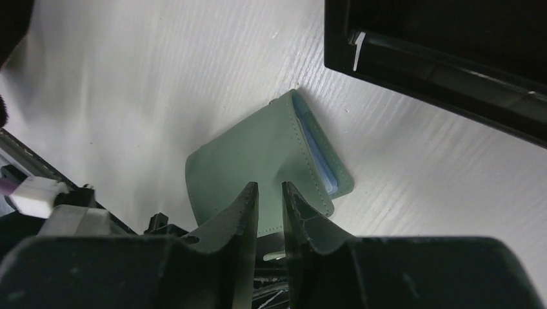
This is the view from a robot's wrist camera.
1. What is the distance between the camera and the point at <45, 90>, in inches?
11.6
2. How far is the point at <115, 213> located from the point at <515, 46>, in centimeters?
36.0
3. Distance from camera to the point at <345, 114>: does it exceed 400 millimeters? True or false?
false
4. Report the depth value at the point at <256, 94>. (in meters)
0.189
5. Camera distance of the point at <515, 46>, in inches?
4.8
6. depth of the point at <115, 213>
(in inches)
12.3
